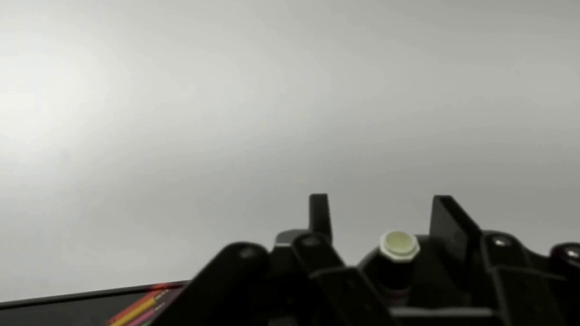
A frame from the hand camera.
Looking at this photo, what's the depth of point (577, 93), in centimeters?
It's roughly 44.6 centimeters from the lens.

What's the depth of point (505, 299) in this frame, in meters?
Approximately 0.089 meters.

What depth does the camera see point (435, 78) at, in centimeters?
42.3 centimeters or so.

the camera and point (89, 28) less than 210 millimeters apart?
no

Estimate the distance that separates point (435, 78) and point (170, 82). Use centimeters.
It's about 25.9 centimeters.

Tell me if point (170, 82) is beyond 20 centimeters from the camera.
yes

